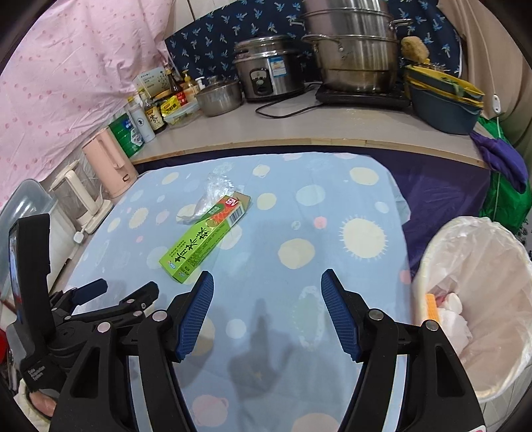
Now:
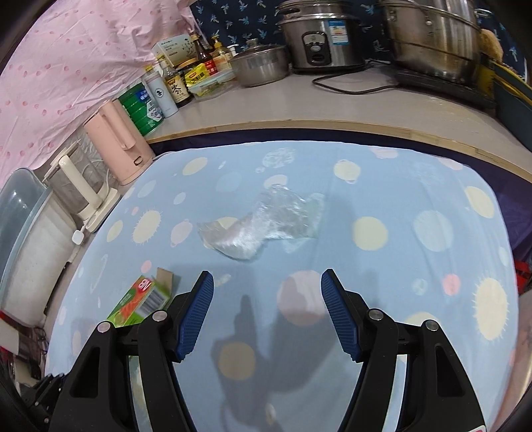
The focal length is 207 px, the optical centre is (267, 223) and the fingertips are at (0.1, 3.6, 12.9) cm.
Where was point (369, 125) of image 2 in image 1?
[283, 140]
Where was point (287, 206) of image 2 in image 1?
[224, 190]
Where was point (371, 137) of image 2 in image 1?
[286, 148]
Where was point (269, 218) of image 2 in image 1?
[213, 196]
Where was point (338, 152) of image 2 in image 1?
[259, 160]
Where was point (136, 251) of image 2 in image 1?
[132, 232]
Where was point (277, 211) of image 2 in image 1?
[218, 191]
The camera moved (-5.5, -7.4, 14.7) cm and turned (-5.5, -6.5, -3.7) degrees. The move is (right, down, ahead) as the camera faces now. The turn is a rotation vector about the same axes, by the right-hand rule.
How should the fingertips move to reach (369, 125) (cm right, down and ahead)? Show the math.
Same point in image 1: (283, 140)
Lens distortion: too large to triangulate
Depth: about 24.4 cm
Right of the camera: about 14.5 cm
Down from the camera: about -13.9 cm
From the fingertips = (right, down, depth) - fingertips = (14.5, -13.9, 24.4) - (0.1, 3.6, 12.9) = (14.4, -17.5, 11.5) cm
Between the fingers? no
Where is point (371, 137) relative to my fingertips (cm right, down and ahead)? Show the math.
Same point in image 1: (286, 148)
Lens distortion: too large to triangulate
Depth: about 25.4 cm
Right of the camera: about 15.1 cm
Down from the camera: about -12.5 cm
From the fingertips = (right, down, depth) - fingertips = (15.1, -12.5, 25.4) - (0.1, 3.6, 12.9) = (15.0, -16.1, 12.5) cm
Between the fingers? no
